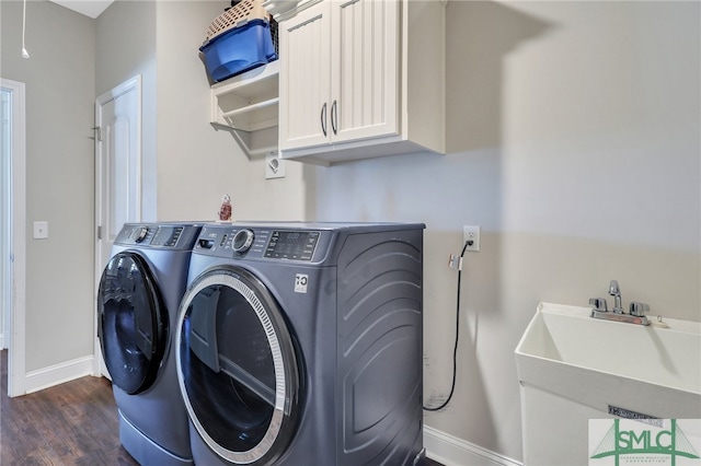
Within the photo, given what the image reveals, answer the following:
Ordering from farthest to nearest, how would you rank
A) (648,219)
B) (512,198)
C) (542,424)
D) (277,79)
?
(277,79)
(512,198)
(648,219)
(542,424)

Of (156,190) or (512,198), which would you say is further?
(156,190)

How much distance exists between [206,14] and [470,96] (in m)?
1.85

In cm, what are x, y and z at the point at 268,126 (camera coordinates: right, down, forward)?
(-55, -72, 235)

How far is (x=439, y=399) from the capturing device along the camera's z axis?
164 centimetres

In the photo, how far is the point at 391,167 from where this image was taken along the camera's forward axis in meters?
1.78

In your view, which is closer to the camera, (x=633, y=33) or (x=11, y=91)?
(x=633, y=33)

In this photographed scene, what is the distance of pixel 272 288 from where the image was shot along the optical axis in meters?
1.06

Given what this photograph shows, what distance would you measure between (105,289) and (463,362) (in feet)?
5.58

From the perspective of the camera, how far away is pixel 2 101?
111 inches

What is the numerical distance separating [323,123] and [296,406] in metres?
1.13

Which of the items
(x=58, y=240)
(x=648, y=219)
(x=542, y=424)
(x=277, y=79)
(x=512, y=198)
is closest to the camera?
(x=542, y=424)

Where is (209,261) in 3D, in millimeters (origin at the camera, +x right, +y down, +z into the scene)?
(-513, 106, 1267)

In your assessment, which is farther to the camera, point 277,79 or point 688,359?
point 277,79

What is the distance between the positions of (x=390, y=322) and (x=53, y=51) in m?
2.90

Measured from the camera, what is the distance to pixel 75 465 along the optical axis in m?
1.60

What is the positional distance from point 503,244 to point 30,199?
288 centimetres

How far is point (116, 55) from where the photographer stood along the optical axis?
7.79 ft

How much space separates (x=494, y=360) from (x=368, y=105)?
120 cm

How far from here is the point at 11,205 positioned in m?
2.21

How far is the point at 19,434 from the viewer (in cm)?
182

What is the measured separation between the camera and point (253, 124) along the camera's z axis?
96.0 inches

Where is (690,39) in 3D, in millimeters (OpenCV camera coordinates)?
(1094, -622, 1118)
